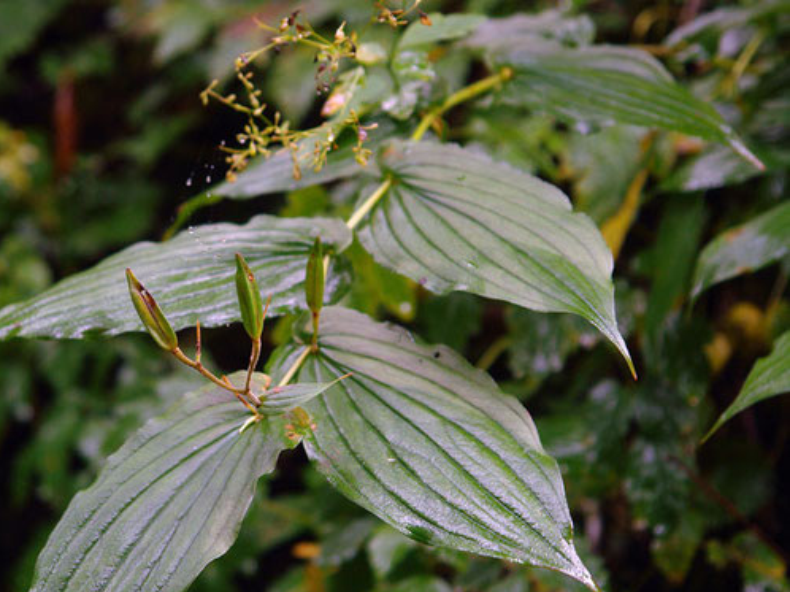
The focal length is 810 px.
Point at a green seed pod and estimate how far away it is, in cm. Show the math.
Location: (249, 299)
Opposite edges: (238, 253), (257, 338)
Size in pixels = sqrt((257 - 238)^2 + (338 - 253)^2) = 87 px
Physical size ≈ 2.1 cm
Distance = focal length * physical size / size in pixels = 810 * 2.1 / 87 = 19.6 cm
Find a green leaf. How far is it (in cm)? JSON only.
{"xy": [178, 280], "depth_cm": 22.9}
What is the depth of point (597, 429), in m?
0.308
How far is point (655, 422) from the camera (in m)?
0.306
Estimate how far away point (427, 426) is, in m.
0.199
